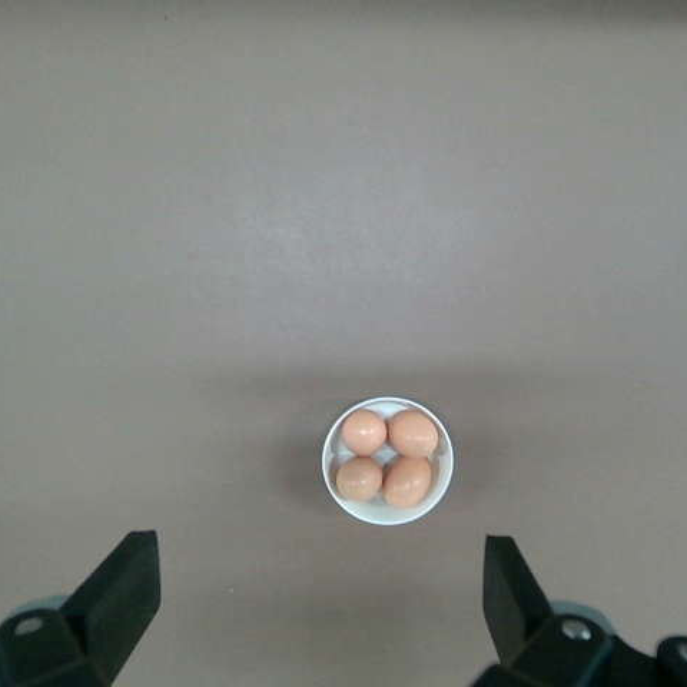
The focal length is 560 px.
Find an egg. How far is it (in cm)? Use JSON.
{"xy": [408, 478], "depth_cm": 50.3}
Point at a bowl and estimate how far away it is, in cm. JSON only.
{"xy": [374, 511], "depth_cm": 51.6}
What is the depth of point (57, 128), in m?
0.518
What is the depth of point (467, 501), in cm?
55.6
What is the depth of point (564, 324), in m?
0.544
